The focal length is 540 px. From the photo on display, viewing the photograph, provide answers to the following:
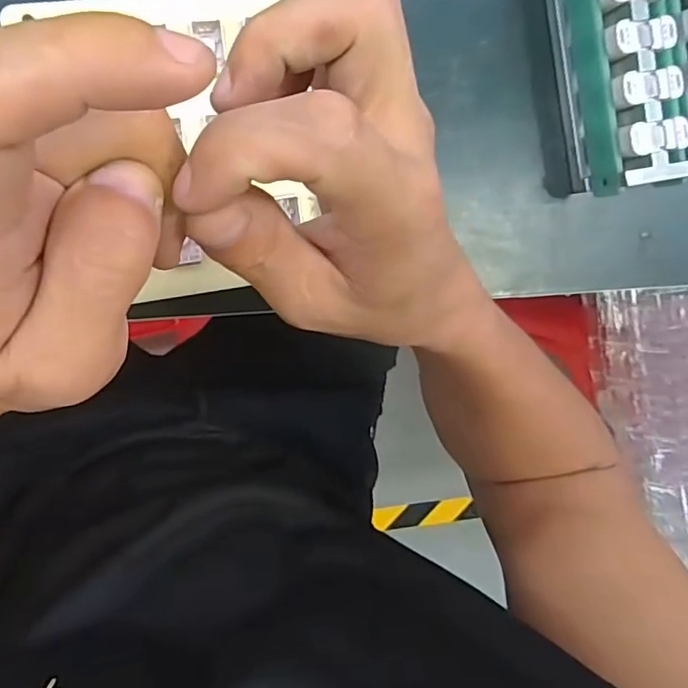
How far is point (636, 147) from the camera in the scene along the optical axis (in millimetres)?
367

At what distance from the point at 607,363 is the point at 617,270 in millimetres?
328

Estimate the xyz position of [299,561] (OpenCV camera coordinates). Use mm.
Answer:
(-29, 121, 329)

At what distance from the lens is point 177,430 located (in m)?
0.40

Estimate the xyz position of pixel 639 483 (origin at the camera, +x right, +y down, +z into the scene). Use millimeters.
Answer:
(333, 152, 725)

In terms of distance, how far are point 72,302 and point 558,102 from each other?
0.40 metres

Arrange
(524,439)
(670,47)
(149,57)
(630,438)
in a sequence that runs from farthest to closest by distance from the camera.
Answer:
(630,438), (670,47), (524,439), (149,57)

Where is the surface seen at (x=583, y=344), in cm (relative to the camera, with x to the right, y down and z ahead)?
(30.7, -0.8, 78.2)

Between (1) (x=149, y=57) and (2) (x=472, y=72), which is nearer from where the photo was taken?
(1) (x=149, y=57)

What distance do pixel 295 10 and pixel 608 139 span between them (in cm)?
32.0

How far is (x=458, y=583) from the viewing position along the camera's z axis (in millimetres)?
305

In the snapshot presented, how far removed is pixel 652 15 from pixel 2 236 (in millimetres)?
421

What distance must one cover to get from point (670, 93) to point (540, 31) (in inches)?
3.74

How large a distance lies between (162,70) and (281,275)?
80mm

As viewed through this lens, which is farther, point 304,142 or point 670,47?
point 670,47

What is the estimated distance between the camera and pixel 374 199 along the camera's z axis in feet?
0.43

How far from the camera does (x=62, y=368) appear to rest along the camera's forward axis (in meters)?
0.12

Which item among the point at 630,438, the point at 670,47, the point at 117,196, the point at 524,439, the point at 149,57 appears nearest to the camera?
the point at 149,57

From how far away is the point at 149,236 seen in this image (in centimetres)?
11.9

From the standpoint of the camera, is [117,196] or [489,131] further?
[489,131]

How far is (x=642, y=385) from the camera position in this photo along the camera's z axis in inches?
27.20

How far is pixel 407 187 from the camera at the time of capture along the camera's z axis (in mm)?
138

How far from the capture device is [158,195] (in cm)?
12.2
